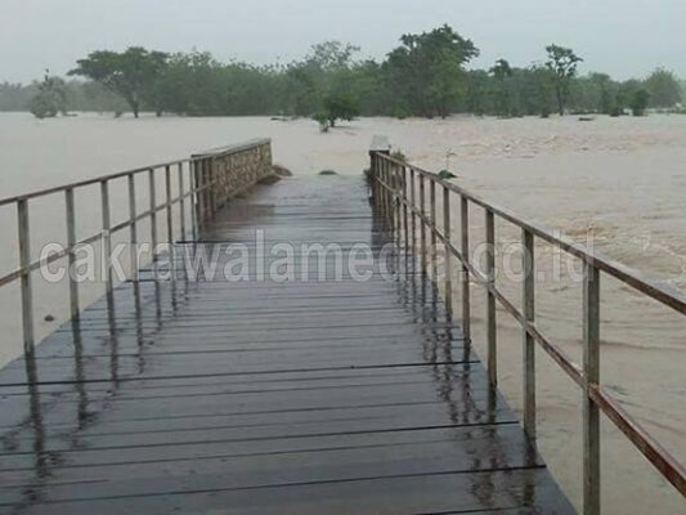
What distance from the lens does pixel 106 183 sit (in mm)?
7042

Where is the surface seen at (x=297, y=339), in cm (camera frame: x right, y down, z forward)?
(-25, 44, 566)

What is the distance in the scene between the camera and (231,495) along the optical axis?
11.0 ft

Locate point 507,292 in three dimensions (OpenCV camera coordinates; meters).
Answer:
(1.66, 0.36, 10.46)

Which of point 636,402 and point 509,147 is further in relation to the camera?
point 509,147

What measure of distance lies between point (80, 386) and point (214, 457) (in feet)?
4.14

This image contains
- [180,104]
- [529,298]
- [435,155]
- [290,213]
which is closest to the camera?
[529,298]

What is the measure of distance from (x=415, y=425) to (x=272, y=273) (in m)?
4.17

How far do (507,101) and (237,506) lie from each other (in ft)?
240

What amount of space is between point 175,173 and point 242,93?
45.4m

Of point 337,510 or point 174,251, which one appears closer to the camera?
point 337,510

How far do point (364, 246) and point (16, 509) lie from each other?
6.55m

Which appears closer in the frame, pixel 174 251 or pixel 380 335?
pixel 380 335

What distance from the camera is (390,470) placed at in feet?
11.6

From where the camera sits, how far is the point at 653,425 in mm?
6113

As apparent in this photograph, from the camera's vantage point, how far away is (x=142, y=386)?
15.4ft

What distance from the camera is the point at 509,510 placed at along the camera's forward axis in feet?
10.5

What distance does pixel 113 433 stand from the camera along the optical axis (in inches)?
158

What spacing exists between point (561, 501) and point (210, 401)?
171 cm

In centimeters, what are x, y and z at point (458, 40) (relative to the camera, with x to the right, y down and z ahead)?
(765, -1432, 6859)

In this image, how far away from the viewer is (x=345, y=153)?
3769cm

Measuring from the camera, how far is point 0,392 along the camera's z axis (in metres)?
4.65

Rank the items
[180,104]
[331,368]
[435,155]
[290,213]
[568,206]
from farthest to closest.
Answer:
[180,104], [435,155], [568,206], [290,213], [331,368]
